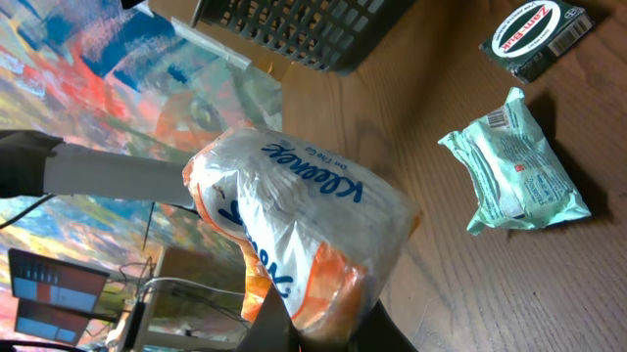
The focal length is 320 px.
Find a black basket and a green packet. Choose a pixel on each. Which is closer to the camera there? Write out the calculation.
Black basket: at (323, 32), depth ≈ 52.0 cm
Green packet: at (525, 190), depth ≈ 22.5 cm
Compare the depths: 22.5 < 52.0
Answer: green packet
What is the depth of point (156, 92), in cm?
100.8
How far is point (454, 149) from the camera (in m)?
0.278
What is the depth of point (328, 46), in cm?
54.0
